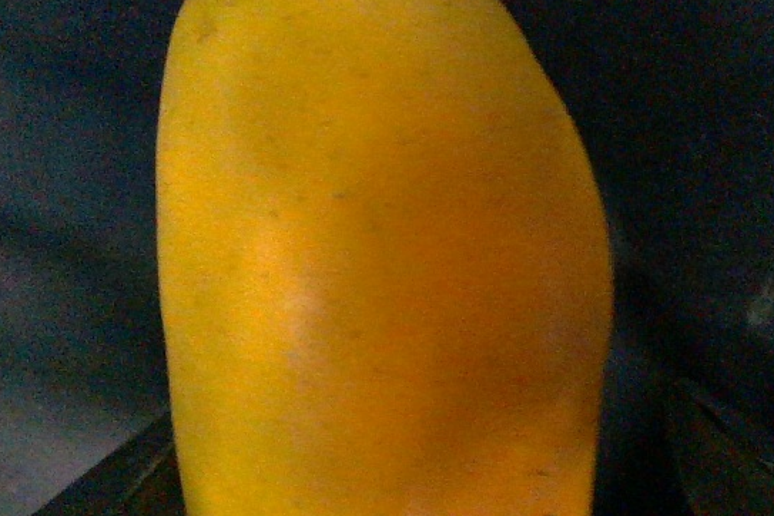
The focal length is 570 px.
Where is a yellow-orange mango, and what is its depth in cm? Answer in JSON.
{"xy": [381, 291], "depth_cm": 5.9}
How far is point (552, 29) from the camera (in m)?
0.110
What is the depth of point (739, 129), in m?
0.119
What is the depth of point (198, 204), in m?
0.063
